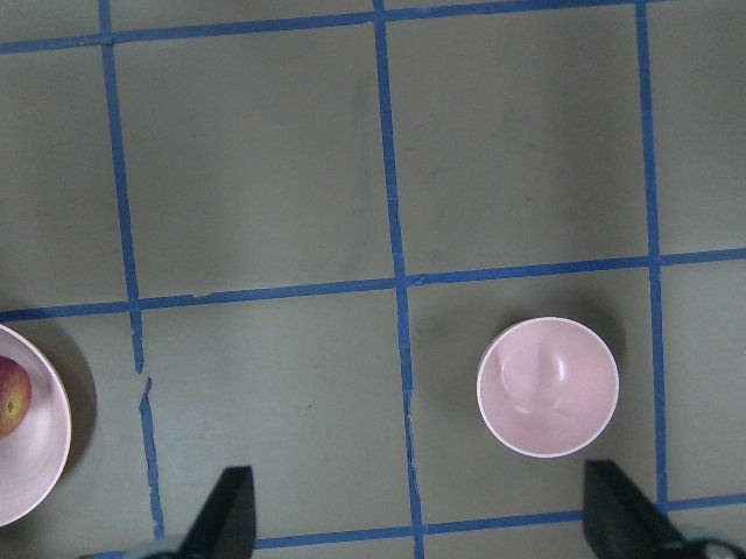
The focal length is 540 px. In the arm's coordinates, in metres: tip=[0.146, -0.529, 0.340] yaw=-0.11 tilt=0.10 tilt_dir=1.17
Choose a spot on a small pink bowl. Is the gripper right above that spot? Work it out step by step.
Small pink bowl: pixel (548, 381)
Spot straight below the gripper: (381, 340)
Offset right in the image: about 0.155 m
Offset up in the image: about -0.042 m
Image right, in the arm's axes = (cos(yaw), sin(yaw)) = (cos(-0.11), sin(-0.11)) = (0.994, -0.110)
Image up, in the arm's axes = (-sin(yaw), cos(yaw)) = (0.110, 0.994)
Move = offset right * image right + offset up * image up = 0.155 * (0.994, -0.110) + (-0.042) * (0.110, 0.994) = (0.149, -0.059) m
Goal = tip + move = (0.146, -0.529) + (0.149, -0.059) = (0.295, -0.588) m
Length of the move = sqrt(0.149^2 + (-0.059)^2) = 0.160 m
Lined up (within 0.02 m)? 0.160 >= 0.02, so no
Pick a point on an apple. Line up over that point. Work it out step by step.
Apple: pixel (14, 377)
Spot straight below the gripper: (381, 340)
Offset right in the image: about -0.310 m
Offset up in the image: about -0.019 m
Image right, in the arm's axes = (cos(yaw), sin(yaw)) = (cos(-0.11), sin(-0.11)) = (0.994, -0.110)
Image up, in the arm's axes = (-sin(yaw), cos(yaw)) = (0.110, 0.994)
Move = offset right * image right + offset up * image up = -0.310 * (0.994, -0.110) + (-0.019) * (0.110, 0.994) = (-0.310, 0.015) m
Goal = tip + move = (0.146, -0.529) + (-0.310, 0.015) = (-0.164, -0.514) m
Length of the move = sqrt((-0.310)^2 + 0.015^2) = 0.310 m
Lined up to begin with (within 0.02 m)? 0.310 >= 0.02, so no
